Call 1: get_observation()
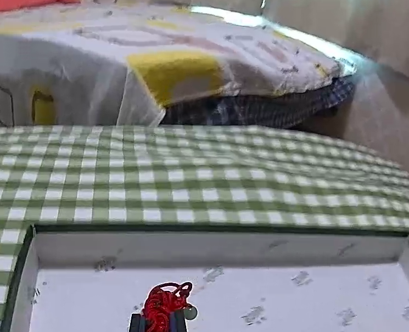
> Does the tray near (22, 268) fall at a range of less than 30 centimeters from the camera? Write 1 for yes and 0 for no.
1
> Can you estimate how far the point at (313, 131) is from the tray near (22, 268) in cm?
178.8 centimeters
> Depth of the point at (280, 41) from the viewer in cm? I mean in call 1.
130.9 centimeters
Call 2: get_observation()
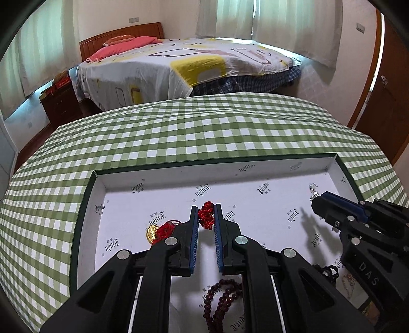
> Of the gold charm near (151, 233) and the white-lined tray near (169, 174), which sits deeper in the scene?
the white-lined tray
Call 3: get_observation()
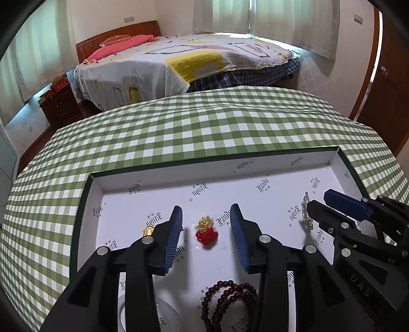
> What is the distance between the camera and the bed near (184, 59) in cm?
35.6 centimeters
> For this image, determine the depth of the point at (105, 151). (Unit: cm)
21.7 centimeters
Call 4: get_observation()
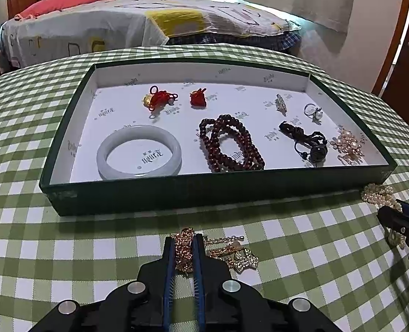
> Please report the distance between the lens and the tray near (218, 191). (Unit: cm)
14.4 centimeters
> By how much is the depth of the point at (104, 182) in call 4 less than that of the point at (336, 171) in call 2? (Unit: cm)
5.8 centimeters
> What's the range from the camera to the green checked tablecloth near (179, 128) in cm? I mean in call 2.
24.9 centimeters
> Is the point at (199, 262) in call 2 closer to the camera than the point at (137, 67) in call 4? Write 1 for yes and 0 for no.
1
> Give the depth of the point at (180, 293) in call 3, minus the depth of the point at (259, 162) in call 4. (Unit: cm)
-8.0 centimeters
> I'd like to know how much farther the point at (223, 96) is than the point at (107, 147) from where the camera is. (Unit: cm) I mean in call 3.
11.2 centimeters
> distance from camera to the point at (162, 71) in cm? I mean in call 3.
34.9 centimeters
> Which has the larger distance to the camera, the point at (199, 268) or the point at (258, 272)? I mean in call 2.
the point at (199, 268)
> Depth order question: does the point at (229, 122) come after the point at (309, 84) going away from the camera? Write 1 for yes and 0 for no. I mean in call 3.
0
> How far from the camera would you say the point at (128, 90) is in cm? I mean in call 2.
52.4 centimeters
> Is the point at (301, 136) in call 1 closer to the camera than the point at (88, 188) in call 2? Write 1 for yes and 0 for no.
0
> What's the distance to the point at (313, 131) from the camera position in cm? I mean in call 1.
178.9 centimeters
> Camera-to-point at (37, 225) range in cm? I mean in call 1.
19.3 centimeters
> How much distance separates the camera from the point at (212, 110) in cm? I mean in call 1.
65.4 centimeters
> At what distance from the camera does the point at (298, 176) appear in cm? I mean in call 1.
37.6 centimeters
